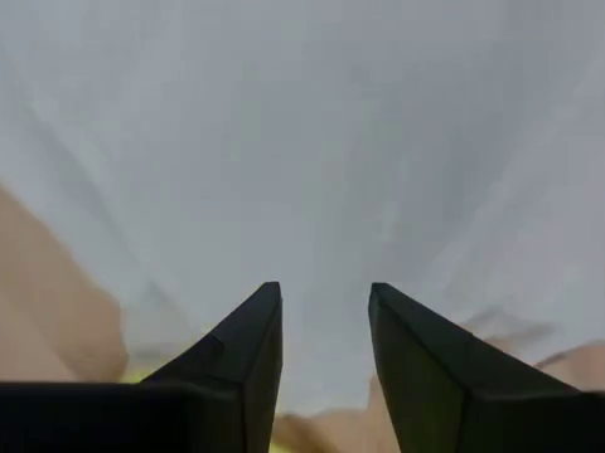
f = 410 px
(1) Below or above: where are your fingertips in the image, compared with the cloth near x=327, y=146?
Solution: below
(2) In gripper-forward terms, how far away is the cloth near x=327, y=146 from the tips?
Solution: 8 cm
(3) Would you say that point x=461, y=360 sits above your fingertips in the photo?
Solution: no
